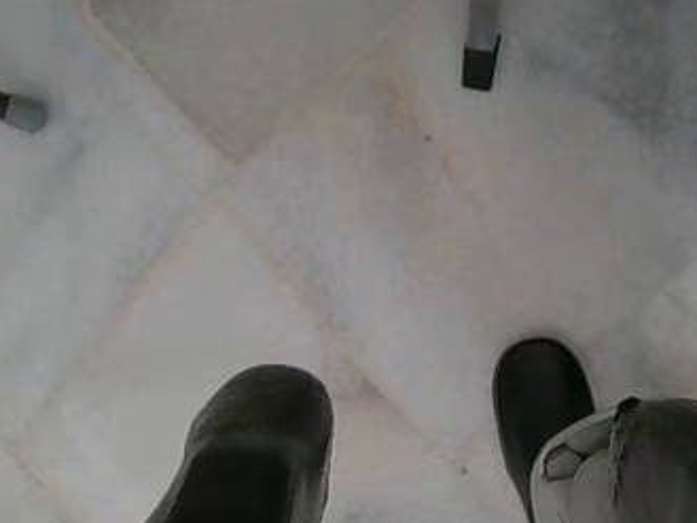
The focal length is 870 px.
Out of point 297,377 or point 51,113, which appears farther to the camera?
point 51,113

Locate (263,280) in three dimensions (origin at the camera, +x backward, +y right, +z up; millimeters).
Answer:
(-671, -65, -16)

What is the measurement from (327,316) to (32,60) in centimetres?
31.1

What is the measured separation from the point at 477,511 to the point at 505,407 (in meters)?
0.09

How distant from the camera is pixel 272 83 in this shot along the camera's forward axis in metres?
0.67

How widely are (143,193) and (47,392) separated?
18.0 cm

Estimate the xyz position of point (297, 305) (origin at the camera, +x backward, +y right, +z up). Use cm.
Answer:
(-66.6, -3.9, -3.5)

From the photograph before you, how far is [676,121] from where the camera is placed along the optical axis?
2.042 feet

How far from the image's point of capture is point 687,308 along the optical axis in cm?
61.9

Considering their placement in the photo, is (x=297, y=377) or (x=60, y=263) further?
(x=60, y=263)

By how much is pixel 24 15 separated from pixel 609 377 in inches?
21.08

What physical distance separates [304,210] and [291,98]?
0.281 feet

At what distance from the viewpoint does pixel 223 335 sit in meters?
0.68

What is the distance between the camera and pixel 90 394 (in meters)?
0.70

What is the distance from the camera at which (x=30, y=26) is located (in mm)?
707

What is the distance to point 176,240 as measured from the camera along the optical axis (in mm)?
684

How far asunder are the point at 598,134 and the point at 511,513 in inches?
11.40

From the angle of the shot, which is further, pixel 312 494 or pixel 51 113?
pixel 51 113

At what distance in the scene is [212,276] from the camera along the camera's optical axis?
67.8 cm

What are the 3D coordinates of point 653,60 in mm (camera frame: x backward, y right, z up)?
(-626, 222, 146)

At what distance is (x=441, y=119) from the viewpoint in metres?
0.65
